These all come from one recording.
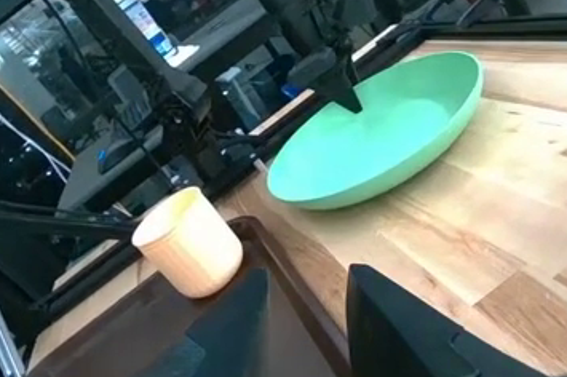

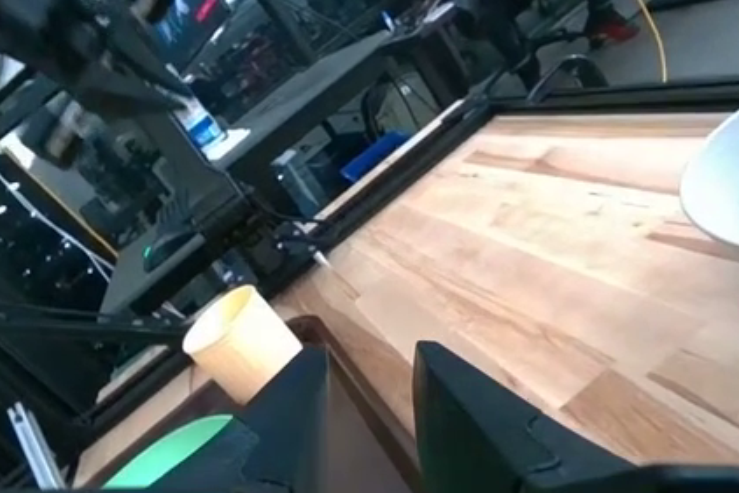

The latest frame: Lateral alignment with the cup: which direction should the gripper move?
left
